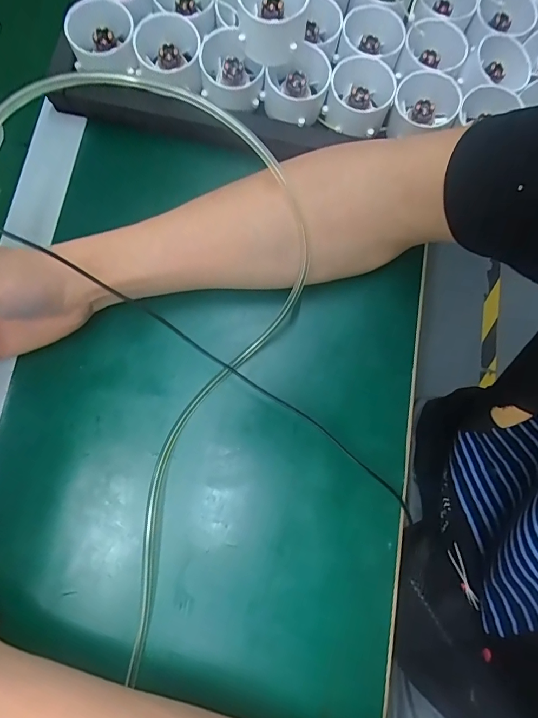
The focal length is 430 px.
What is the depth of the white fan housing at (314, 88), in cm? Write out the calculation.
Opposite edges: (301, 42), (300, 127)
Actual size: about 6.6 cm
Size in pixels = sqrt((301 - 300)^2 + (127 - 42)^2) = 85 px
Depth = focal length * actual size / size in pixels = 430 * 6.6 / 85 = 33.4 cm
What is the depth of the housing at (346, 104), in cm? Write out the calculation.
Opposite edges: (372, 56), (349, 137)
Actual size: about 6.6 cm
Size in pixels = sqrt((372 - 349)^2 + (137 - 56)^2) = 84 px
Depth = focal length * actual size / size in pixels = 430 * 6.6 / 84 = 33.8 cm
